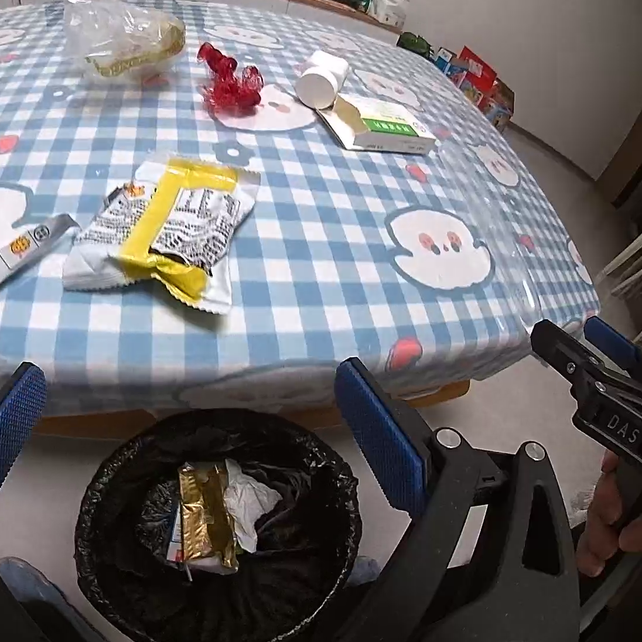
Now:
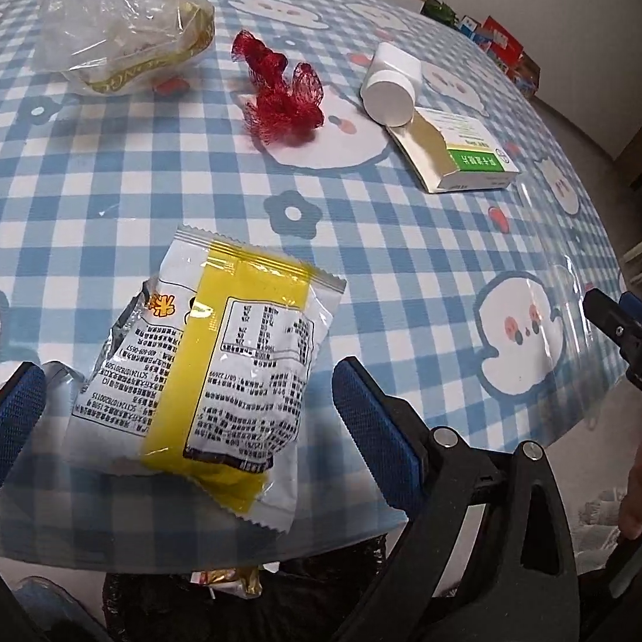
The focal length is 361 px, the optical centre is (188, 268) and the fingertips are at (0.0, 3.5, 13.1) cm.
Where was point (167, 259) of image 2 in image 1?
[140, 169]
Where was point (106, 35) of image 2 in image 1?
[112, 38]
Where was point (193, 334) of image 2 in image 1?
[156, 203]
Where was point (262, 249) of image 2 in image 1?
[206, 163]
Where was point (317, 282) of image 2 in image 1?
[242, 180]
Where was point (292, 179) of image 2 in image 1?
[234, 134]
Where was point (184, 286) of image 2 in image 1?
[150, 182]
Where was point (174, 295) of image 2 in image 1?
[144, 186]
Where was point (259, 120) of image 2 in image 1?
[213, 100]
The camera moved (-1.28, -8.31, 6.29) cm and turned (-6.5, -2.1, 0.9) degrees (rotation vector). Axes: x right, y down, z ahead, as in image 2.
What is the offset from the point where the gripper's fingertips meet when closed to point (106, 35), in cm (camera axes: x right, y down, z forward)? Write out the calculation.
In image 1: (112, 38)
Lens distortion: too large to triangulate
Estimated depth ~ 14.3 cm
Right of the camera ~ -3.9 cm
Down from the camera ~ -11.1 cm
From the fingertips = (right, down, depth) - fingertips = (-3.9, -11.1, 14.3) - (0.0, 3.5, 13.1) = (-3.9, -14.6, 1.2) cm
Between the fingers? no
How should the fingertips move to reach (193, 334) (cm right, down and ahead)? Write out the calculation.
In image 1: (156, 203)
Lens distortion: small
Corrected for the turn = (156, 203) rotated by (6.5, 2.1, -0.9) degrees = (167, 160)
Disparity in y = 160 - 334 = -174 px
Pixels from centre = 160 - 268 = -108 px
Depth = (focal length * move down - pixels from centre * move ahead) / disparity = (361 * (-8.31) - (-108) * 6.29) / (-174) = (-2999.91 - (-679.32)) / (-174) = -2320.59 / (-174) = 13.3 cm
Right of the camera = (x - centre x) * depth / focal length = (193 - 188) * 13.3 / 361 = 0.2 cm
Down from the camera = (y - centre y) * depth / focal length = (334 - 268) * 13.3 / 361 = 2.4 cm
From the fingertips = (right, down, depth) - fingertips = (0.2, 2.4, 13.3) - (0.0, 3.5, 13.1) = (0.2, -1.1, 0.2) cm
Between the fingers? maybe
